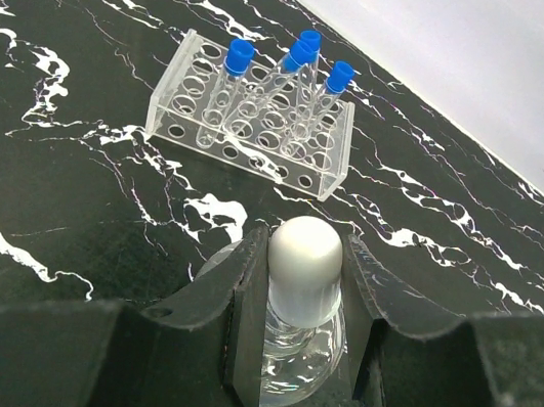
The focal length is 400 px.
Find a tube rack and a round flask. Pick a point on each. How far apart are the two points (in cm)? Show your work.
Tube rack: pixel (252, 119), depth ~ 27.2 cm
Round flask: pixel (294, 369), depth ~ 16.8 cm
Difference in the image plane ~ 13.0 cm
Depth difference = 27.2 - 16.8 = 10.4 cm
Straight-line distance = sqrt(difference in the image plane**2 + depth difference**2) = sqrt(13.0**2 + 10.4**2) = 16.6 cm
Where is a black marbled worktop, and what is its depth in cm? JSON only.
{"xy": [76, 200], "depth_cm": 22.2}
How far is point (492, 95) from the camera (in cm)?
44.7
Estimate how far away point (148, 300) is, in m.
0.211
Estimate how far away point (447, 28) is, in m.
0.423
